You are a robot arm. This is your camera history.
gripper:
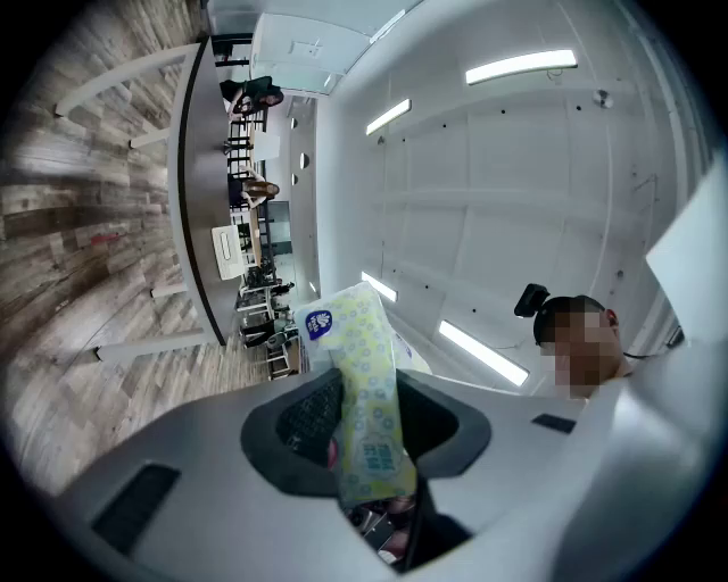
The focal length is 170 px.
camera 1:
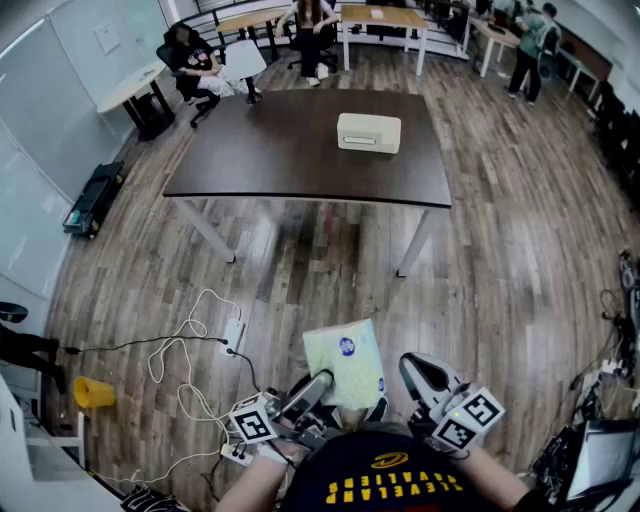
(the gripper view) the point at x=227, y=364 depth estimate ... 211 cm
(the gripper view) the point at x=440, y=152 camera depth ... 240 cm
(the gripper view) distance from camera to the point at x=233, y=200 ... 217 cm
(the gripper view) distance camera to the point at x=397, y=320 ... 420 cm
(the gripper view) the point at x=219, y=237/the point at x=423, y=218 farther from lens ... the point at x=423, y=218
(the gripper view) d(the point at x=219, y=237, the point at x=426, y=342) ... 372 cm
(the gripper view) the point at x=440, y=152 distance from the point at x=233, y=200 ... 356 cm
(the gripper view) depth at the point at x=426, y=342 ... 343 cm
